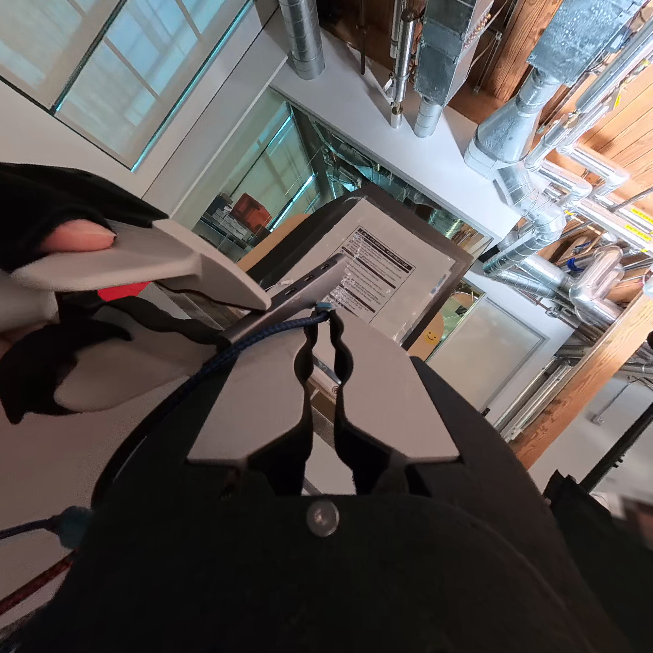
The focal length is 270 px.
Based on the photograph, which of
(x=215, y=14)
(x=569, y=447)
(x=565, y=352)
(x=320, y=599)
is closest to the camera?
(x=320, y=599)

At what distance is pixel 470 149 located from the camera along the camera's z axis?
2459 mm

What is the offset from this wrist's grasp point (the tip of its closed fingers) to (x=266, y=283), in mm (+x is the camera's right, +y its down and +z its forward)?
(-99, -65, 310)

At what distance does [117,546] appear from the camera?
50 millimetres

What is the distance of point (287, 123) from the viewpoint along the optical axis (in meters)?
4.084

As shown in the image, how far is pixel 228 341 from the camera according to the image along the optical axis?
102 millimetres

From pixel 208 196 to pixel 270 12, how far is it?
1914mm

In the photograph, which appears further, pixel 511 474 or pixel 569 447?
pixel 569 447

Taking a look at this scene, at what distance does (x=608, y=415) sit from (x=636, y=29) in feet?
15.309

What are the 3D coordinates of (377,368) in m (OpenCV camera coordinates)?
(0.017, 0.014, 0.090)

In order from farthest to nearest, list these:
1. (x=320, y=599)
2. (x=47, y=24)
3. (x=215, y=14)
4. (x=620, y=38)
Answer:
(x=215, y=14)
(x=47, y=24)
(x=620, y=38)
(x=320, y=599)

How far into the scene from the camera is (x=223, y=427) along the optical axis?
0.234ft

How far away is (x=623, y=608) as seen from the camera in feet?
2.049

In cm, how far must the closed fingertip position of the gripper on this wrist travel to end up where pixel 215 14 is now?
388.6

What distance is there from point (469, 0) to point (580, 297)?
248.8 centimetres

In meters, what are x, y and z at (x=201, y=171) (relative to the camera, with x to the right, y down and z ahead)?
(-1.324, -1.644, 2.902)

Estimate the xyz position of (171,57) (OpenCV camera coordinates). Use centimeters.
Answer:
(-140.1, -243.2, 247.8)

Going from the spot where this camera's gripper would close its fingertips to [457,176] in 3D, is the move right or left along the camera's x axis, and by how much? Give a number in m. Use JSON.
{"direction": "right", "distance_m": 1.258}

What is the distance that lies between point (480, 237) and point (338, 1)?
9.385 feet

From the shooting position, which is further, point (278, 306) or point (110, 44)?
point (110, 44)

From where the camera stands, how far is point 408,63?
2.109 metres

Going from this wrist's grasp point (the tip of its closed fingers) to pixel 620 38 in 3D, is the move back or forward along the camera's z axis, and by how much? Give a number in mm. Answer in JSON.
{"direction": "forward", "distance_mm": 1224}

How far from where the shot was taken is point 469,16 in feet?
5.200

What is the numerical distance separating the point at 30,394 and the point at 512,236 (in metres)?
3.799

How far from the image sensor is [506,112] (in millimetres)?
2033

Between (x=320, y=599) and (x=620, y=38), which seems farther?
(x=620, y=38)

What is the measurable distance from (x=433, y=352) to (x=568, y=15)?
317.5cm
